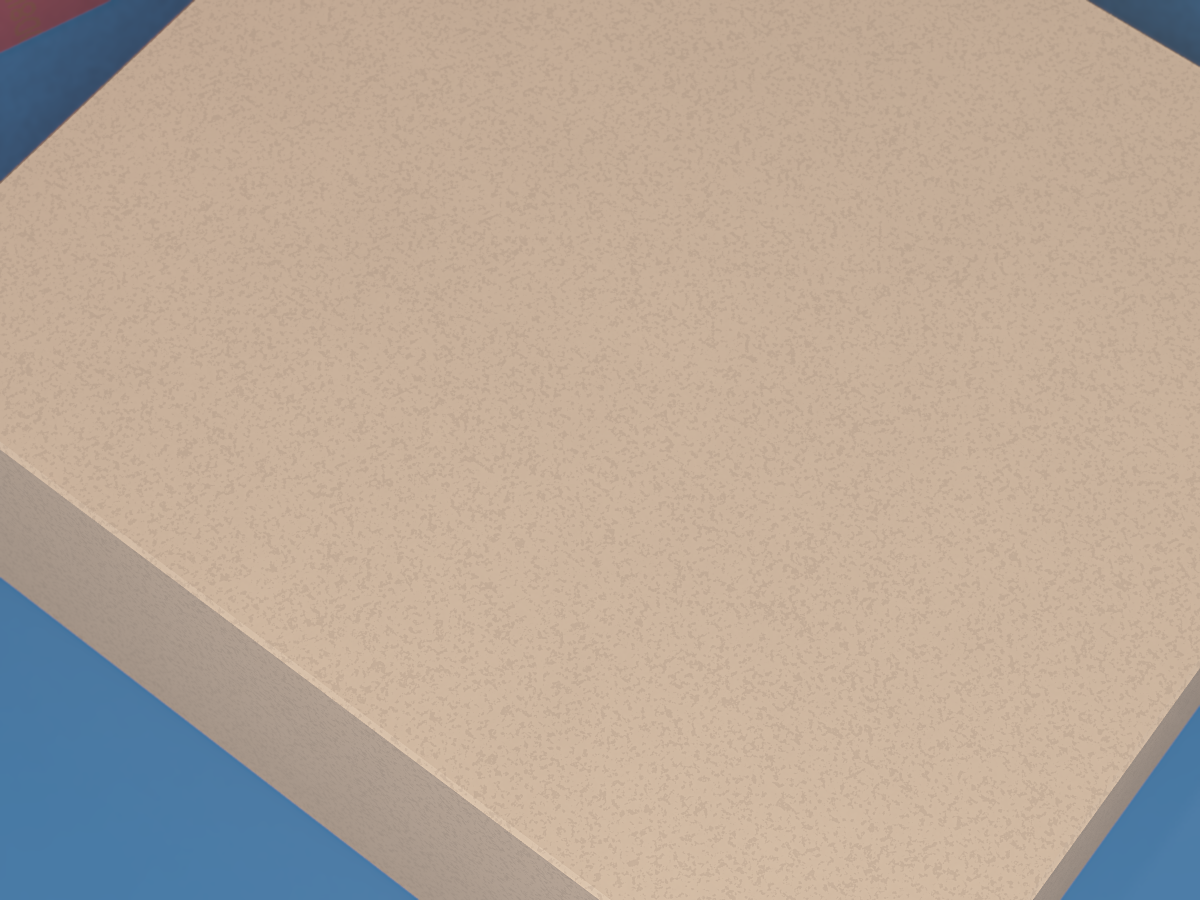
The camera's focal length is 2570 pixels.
3D dist the surface at (834,715) to the surface at (805,378): 0.057 m.
distance the surface at (83,735) to the surface at (173,386): 0.084 m.
the surface at (232,205) distance from the surface at (1125,686): 0.163 m.
distance camera to the surface at (834,715): 0.381 m.
distant one of the surface at (83,735), the surface at (1125,686): The surface at (83,735).
